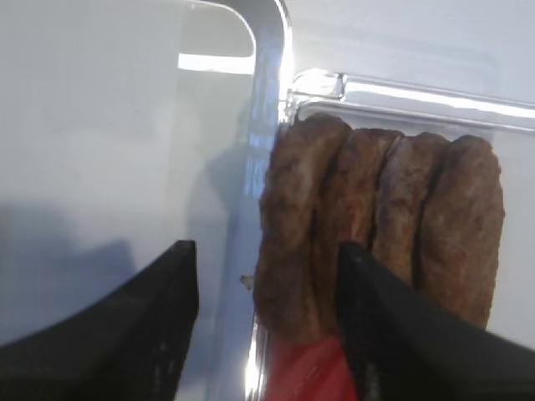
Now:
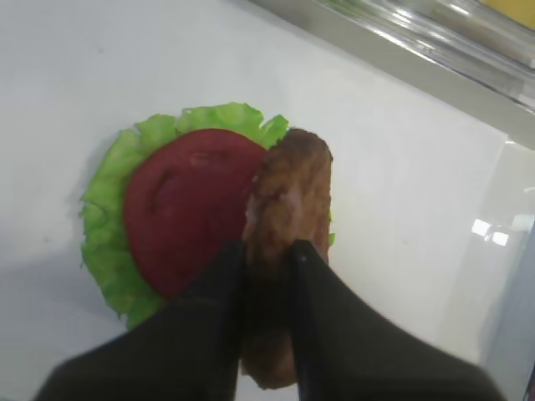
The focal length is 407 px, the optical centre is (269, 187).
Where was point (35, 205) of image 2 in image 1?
out of view
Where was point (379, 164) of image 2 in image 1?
out of view
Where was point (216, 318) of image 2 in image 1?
on the gripper
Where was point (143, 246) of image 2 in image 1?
out of view
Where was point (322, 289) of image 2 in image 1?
on the gripper
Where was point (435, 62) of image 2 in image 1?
out of view
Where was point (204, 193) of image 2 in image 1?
out of view
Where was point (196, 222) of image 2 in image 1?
out of view
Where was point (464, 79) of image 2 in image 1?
out of view
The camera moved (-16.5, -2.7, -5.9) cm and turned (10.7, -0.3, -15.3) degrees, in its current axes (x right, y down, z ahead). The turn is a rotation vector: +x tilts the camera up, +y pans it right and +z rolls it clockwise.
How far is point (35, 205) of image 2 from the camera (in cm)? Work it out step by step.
Match in image 1: out of view, so can't triangulate
Estimated depth ≈ 19.8 cm
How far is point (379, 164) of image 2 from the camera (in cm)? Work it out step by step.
Match in image 1: out of view, so can't triangulate
Estimated depth ≈ 23.4 cm
